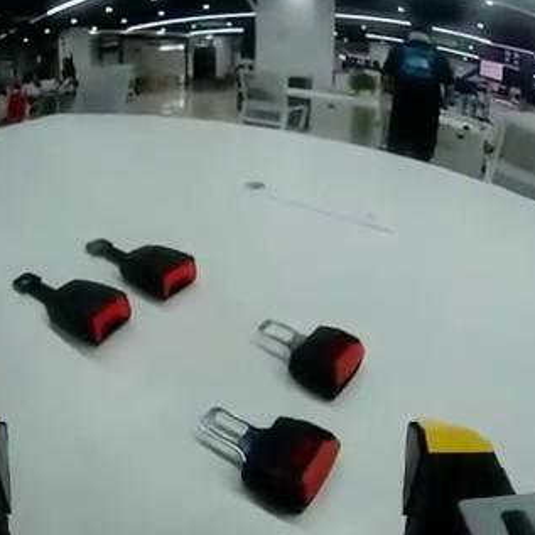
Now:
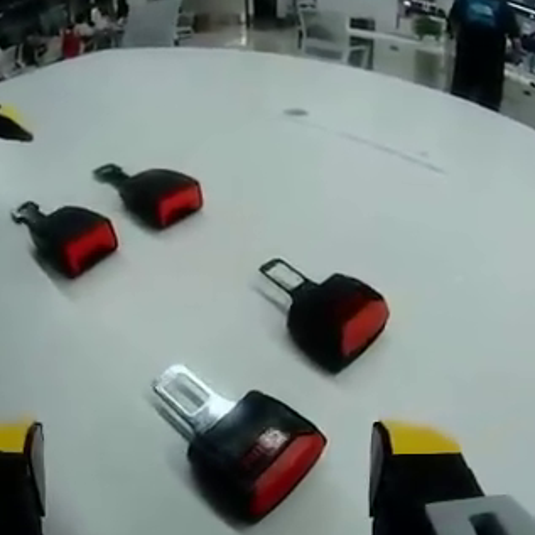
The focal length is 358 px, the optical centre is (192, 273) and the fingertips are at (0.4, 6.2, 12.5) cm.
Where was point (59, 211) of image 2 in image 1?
[69, 285]
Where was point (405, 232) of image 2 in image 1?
[365, 287]
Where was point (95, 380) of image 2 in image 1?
[141, 427]
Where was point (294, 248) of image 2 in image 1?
[279, 309]
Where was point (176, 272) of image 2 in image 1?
[187, 335]
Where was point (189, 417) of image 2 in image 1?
[234, 445]
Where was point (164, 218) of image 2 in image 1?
[167, 290]
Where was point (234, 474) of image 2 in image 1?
[286, 474]
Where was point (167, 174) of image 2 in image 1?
[163, 250]
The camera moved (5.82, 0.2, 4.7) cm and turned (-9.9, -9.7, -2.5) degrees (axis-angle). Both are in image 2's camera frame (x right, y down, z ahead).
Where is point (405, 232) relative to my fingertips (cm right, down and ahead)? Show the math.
In image 1: (365, 287)
Lens distortion: too large to triangulate
Estimated depth ≈ 26.9 cm
Right of the camera ≈ 18.5 cm
Down from the camera ≈ -3.6 cm
From the fingertips = (right, down, depth) - fingertips = (18.5, -3.6, 26.9) - (0.4, 6.2, 12.5) = (18.1, -9.8, 14.4) cm
Between the fingers? no
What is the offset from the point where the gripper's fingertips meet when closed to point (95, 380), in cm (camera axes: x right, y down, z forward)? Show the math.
In image 1: (141, 427)
Lens distortion: noticeable, but triangulation still works here
Corrected for the turn = (141, 427) rotated by (9.9, 9.7, 2.5) degrees = (198, 356)
Parallax in x = 198 - 95 = 103 px
Pixels from centre = 198 - 192 = 6 px
Depth = (focal length * move right - pixels from centre * move ahead) / parallax = (358 * 5.82 - 6 * 4.7) / 103 = (2083.56 - 28.2) / 103 = 2055.36 / 103 = 20.0 cm
Right of the camera ≈ -5.7 cm
Down from the camera ≈ 6.3 cm
From the fingertips = (right, down, depth) - fingertips = (-5.7, 6.3, 20.0) - (0.4, 6.2, 12.5) = (-6.1, 0.1, 7.5) cm
Between the fingers? no
